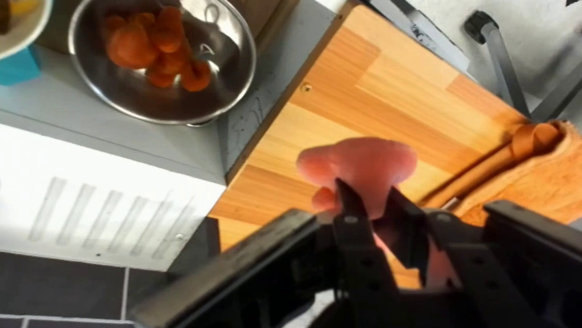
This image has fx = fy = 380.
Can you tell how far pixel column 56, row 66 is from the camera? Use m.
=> 0.281 meters
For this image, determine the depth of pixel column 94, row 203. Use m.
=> 0.286 meters
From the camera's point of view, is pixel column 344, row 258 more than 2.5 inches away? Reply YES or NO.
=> YES
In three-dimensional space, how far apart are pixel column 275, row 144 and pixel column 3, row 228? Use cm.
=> 20.2 centimeters
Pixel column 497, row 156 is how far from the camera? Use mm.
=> 332 millimeters
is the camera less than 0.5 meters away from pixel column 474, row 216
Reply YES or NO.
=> YES
